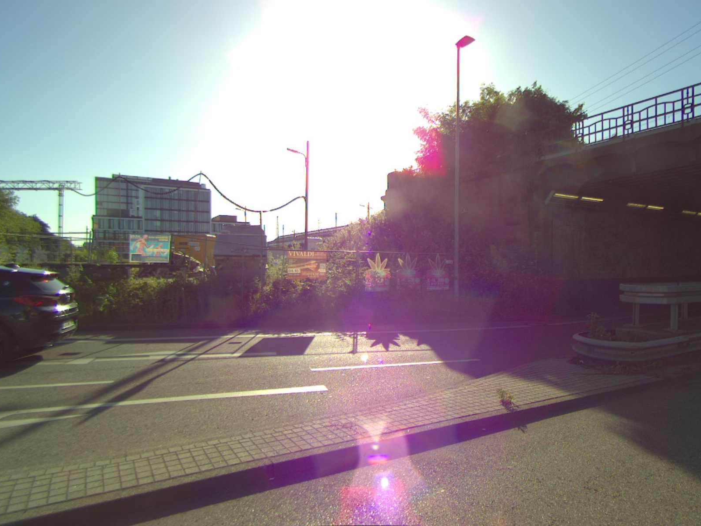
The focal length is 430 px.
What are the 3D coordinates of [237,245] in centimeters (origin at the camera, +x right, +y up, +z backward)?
(-383, 58, -1486)

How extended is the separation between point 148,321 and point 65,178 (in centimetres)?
2149

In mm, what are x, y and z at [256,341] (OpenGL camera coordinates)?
(-1921, -1534, -8878)

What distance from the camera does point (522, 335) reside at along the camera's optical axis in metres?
10.2

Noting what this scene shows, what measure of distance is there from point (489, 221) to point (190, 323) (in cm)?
1216

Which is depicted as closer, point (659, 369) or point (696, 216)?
point (659, 369)

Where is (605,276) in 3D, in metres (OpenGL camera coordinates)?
(10.67, -0.56, -17.57)

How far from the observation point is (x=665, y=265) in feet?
66.8

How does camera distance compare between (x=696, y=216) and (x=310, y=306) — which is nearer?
(x=310, y=306)

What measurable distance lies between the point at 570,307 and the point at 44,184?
29734mm

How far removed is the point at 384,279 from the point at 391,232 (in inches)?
219

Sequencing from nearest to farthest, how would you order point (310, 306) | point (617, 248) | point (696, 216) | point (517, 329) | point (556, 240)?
point (517, 329) → point (310, 306) → point (556, 240) → point (617, 248) → point (696, 216)

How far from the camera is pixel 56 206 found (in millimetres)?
27105

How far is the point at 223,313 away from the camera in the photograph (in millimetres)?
11815

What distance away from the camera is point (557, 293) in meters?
16.0

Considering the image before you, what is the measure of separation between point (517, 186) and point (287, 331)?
10.9m

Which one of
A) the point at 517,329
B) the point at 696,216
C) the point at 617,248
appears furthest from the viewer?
the point at 696,216

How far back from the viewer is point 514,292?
1517 cm

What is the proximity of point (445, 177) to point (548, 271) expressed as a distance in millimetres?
6299

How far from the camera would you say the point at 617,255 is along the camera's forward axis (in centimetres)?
1816

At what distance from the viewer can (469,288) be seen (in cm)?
1454

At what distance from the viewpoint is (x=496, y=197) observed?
17289mm

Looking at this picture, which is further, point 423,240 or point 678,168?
point 423,240
